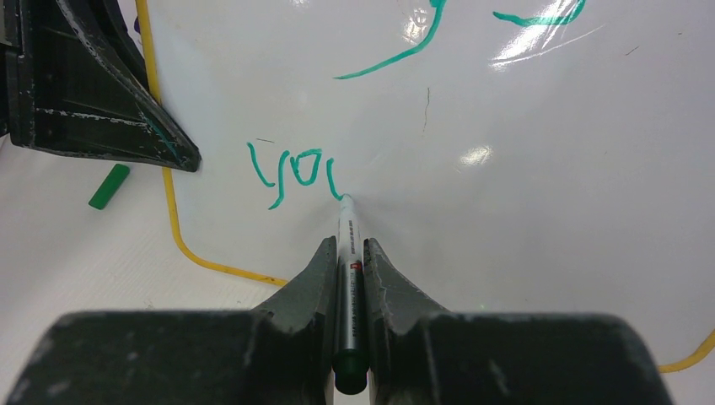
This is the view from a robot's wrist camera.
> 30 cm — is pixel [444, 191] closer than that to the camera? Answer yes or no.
Yes
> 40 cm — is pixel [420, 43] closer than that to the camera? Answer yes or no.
Yes
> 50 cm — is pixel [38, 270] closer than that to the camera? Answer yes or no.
Yes
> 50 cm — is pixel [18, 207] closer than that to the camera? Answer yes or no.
Yes
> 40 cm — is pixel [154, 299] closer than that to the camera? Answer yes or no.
Yes
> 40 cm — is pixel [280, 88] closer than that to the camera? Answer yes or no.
Yes
